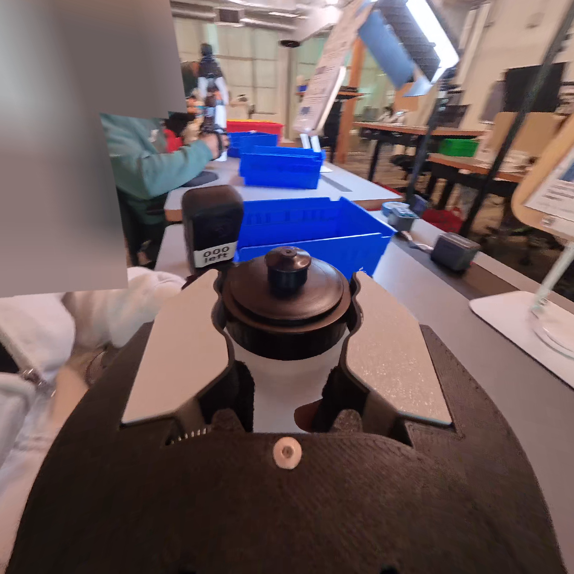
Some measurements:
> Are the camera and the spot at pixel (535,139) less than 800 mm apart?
no
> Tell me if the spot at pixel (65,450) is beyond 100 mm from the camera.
no
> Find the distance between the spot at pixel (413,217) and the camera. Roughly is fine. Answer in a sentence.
The range from the camera to the spot at pixel (413,217) is 634 mm.
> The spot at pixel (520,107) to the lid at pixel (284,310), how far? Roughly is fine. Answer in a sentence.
Measured point to point, the spot at pixel (520,107) and the lid at pixel (284,310) are 1708 mm apart.
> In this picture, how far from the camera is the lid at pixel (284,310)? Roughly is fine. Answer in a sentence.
The picture puts the lid at pixel (284,310) at a depth of 105 mm.
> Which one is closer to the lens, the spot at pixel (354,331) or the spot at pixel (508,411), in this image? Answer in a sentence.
Of the spot at pixel (354,331) and the spot at pixel (508,411), the one in front from the camera's view is the spot at pixel (354,331).
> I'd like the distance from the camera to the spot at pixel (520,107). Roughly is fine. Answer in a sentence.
The depth of the spot at pixel (520,107) is 1117 mm.
